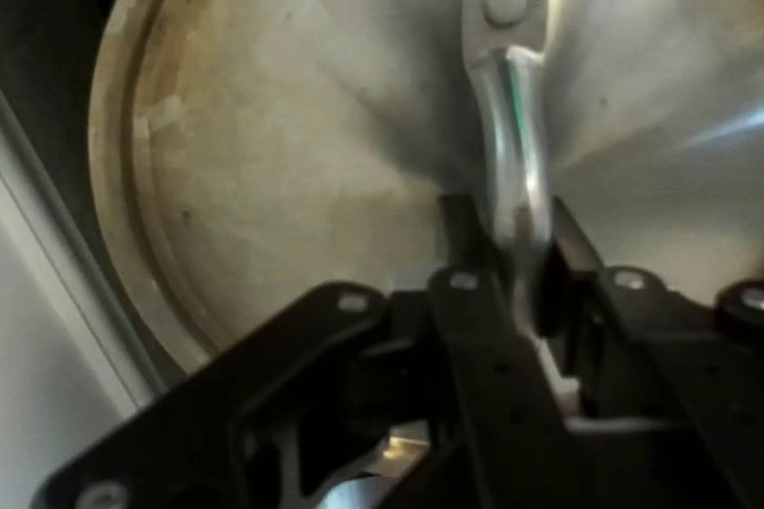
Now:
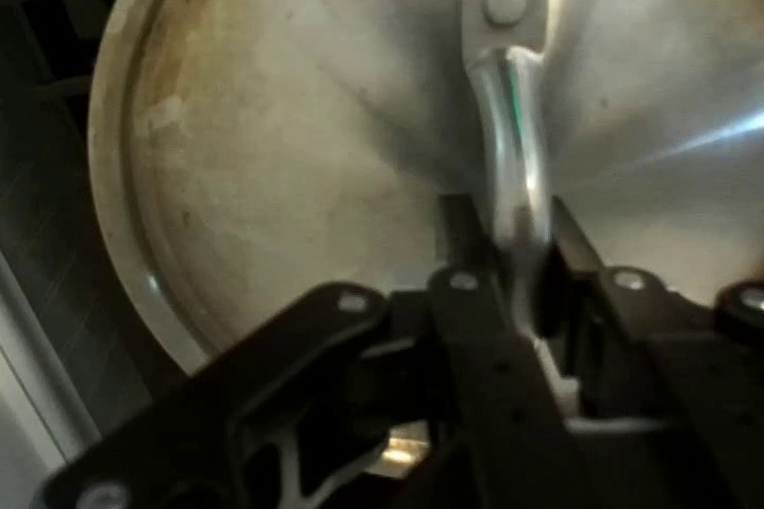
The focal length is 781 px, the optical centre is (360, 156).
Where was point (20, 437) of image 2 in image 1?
[97, 383]
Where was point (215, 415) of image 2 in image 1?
on the gripper
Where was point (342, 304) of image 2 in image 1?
on the gripper
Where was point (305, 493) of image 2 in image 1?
on the gripper
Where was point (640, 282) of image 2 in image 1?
on the gripper
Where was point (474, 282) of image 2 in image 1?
on the gripper
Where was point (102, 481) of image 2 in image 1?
on the gripper
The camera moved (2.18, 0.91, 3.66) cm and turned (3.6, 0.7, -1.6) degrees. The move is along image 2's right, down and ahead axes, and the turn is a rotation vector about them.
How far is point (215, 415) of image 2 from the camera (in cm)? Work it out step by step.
In image 1: it moves with the camera, so can't triangulate
Estimated depth ≈ 9.6 cm
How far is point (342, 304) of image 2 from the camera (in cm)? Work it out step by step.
In image 1: it moves with the camera, so can't triangulate
Estimated depth ≈ 11.9 cm
